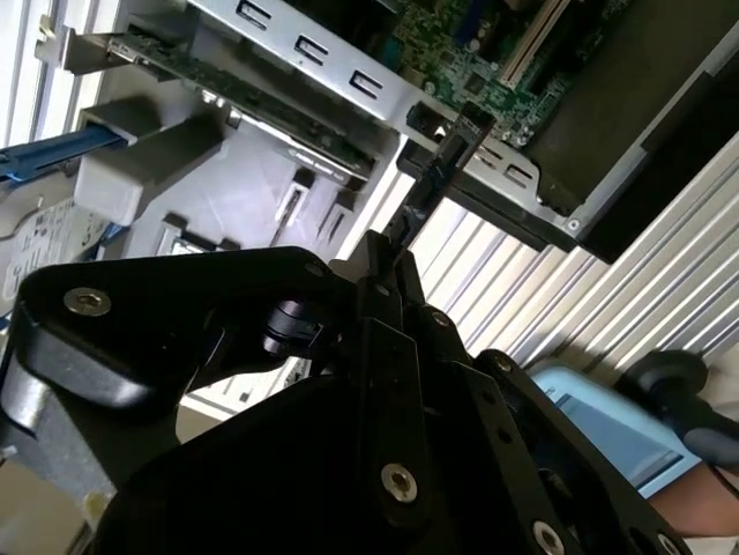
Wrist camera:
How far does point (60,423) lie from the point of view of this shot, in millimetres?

66 mm.

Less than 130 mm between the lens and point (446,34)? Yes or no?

No.

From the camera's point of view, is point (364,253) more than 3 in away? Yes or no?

Yes.

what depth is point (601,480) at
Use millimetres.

83 mm.

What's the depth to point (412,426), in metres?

0.074 m.

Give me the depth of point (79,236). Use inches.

12.4 in.

